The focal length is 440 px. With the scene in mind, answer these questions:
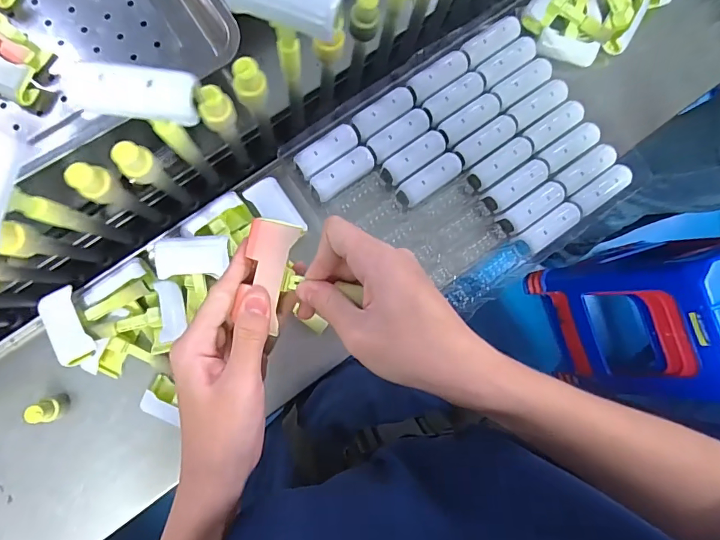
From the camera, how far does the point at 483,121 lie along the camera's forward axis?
0.52 metres

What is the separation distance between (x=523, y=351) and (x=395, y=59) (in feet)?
3.72

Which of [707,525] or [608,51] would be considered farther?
[608,51]

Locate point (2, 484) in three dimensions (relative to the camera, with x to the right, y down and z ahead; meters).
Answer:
(-0.384, 0.231, 0.474)

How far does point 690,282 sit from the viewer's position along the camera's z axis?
84.2 cm

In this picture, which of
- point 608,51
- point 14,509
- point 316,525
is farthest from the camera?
point 608,51

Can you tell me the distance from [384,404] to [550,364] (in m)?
1.18

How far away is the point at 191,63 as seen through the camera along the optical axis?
0.48m

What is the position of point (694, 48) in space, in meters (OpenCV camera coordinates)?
(0.483, -0.320, 0.638)

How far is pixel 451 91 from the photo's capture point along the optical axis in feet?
1.70

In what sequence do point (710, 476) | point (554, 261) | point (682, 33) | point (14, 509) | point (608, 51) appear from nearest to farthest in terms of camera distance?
point (710, 476) < point (14, 509) < point (608, 51) < point (682, 33) < point (554, 261)

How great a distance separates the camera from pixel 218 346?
0.950 ft

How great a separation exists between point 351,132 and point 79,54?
30.4 centimetres

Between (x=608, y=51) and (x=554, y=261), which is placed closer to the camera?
(x=608, y=51)

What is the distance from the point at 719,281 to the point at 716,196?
15.6 centimetres

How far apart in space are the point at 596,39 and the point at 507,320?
987 millimetres

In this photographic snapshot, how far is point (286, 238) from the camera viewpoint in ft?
0.95

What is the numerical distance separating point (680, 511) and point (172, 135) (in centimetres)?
42.6

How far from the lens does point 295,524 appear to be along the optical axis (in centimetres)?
23.6

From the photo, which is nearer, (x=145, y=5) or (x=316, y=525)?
(x=316, y=525)

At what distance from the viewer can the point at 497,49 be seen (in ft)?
1.72

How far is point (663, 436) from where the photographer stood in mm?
261

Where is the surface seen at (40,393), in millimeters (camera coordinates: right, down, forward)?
(-342, 132, 472)
